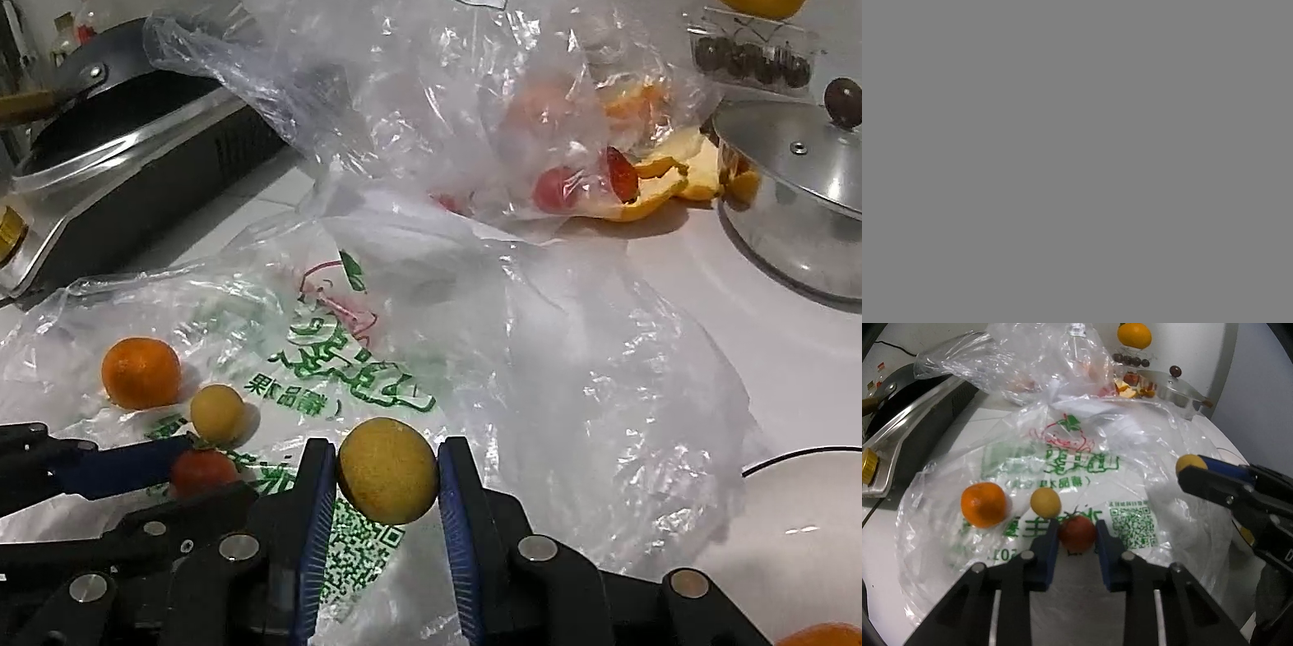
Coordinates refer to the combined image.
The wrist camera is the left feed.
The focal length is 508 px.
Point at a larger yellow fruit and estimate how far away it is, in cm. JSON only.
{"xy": [387, 472], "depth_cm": 11.1}
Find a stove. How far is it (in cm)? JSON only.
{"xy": [129, 191], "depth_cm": 31.5}
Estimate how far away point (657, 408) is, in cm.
13.0
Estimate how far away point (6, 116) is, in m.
0.316
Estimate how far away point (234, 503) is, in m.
0.169
